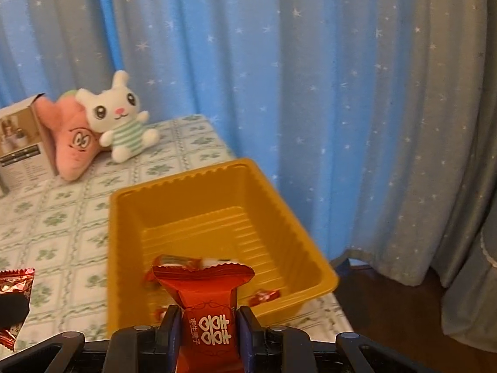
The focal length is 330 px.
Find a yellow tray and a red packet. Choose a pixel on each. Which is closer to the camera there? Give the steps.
Yellow tray: pixel (225, 210), depth: about 49.0 cm
Red packet: pixel (205, 293), depth: about 13.0 cm
Comparison: 13.0 < 49.0
Closer to the camera: red packet
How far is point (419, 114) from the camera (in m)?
0.805
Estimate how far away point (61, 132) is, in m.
0.650
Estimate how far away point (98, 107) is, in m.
0.609
